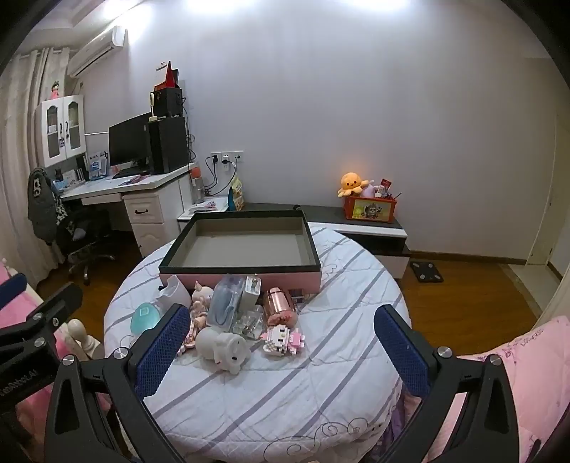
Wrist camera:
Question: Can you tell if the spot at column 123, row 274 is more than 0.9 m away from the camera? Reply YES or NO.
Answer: YES

